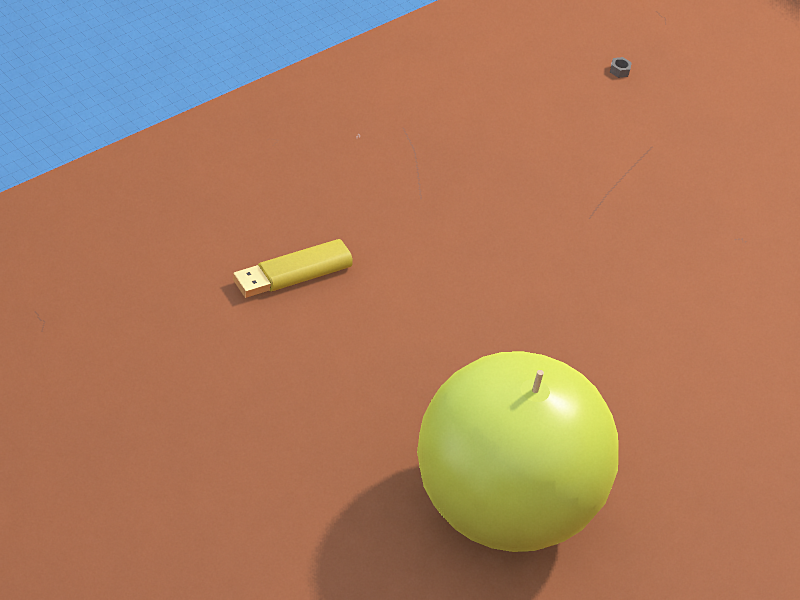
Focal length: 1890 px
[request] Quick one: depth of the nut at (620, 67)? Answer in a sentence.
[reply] The distance from the camera to the nut at (620, 67) is 952 millimeters.
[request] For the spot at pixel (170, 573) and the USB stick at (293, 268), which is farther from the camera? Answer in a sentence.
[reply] Between the spot at pixel (170, 573) and the USB stick at (293, 268), the object deeper in the scene is the USB stick at (293, 268).
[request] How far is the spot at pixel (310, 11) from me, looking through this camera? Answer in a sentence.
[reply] The camera is separated from the spot at pixel (310, 11) by 2178 millimeters.
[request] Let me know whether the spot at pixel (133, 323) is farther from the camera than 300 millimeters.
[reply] yes
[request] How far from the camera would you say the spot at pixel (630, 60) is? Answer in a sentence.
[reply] The spot at pixel (630, 60) is at a depth of 957 millimeters.
